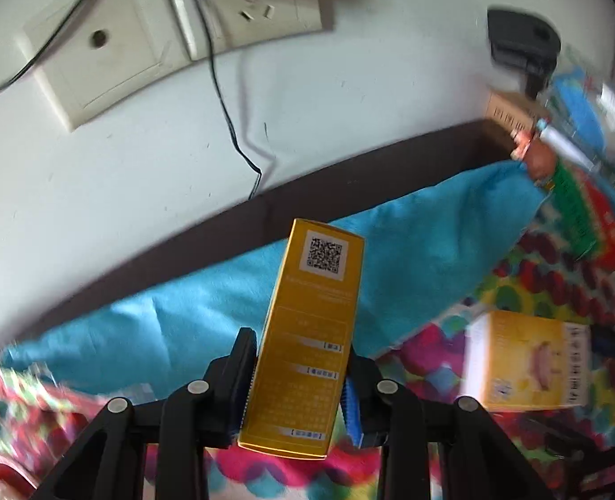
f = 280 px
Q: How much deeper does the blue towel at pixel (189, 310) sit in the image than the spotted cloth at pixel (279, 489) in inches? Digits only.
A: 2.2
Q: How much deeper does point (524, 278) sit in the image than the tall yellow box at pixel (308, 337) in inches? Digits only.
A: 2.3
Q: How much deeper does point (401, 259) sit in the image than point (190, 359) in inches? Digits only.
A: 1.0
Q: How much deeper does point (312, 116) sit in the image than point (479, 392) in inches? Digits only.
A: 3.9
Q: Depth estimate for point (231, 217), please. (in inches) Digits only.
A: 8.1
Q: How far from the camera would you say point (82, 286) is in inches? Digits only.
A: 7.3
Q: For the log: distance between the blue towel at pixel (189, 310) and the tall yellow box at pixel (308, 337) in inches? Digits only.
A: 3.9
